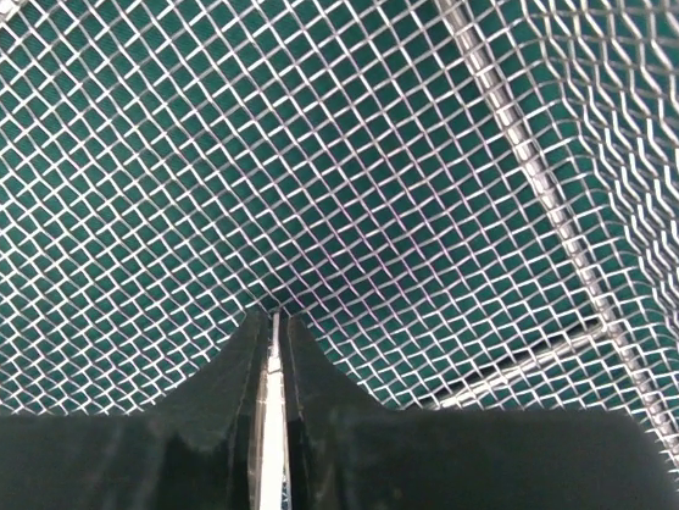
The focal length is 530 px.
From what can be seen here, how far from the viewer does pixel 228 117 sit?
0.125m

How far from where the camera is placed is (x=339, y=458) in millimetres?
38

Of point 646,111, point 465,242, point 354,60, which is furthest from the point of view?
point 465,242

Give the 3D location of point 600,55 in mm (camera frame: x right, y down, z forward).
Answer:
(47, -36, 101)

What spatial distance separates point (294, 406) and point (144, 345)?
0.090 m

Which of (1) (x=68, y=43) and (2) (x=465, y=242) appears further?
(2) (x=465, y=242)

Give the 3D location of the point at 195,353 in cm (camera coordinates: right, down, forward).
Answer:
(-4.4, 3.0, 15.6)

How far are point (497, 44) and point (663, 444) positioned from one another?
0.139 m

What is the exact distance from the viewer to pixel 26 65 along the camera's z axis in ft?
0.384

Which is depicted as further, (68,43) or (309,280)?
(309,280)

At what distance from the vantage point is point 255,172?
0.132m

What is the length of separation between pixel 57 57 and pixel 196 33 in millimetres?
34

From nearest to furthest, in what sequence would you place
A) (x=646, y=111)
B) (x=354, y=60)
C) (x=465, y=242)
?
(x=646, y=111), (x=354, y=60), (x=465, y=242)

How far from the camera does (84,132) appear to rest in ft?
0.409

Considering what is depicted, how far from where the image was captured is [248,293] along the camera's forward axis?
0.483 ft

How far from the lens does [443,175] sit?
13.4 centimetres

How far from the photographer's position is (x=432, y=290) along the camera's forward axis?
0.489 feet

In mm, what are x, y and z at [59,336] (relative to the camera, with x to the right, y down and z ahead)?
(-85, 25, 152)

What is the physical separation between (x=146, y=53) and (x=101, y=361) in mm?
93

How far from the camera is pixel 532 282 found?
0.490 ft

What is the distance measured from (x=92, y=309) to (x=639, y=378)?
0.538 ft

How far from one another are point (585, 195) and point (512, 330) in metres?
0.042
